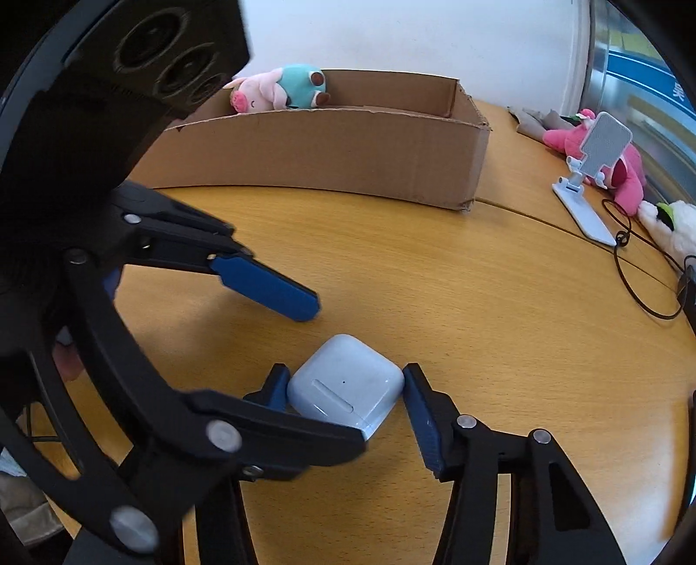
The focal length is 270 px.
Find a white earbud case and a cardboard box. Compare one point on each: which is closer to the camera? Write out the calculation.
White earbud case: pixel (346, 386), depth ≈ 10.6 cm
Cardboard box: pixel (348, 147), depth ≈ 17.6 cm
Depths: 10.6 < 17.6
Answer: white earbud case
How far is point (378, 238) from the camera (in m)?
0.184
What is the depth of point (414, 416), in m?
0.096
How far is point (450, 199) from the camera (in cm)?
19.3
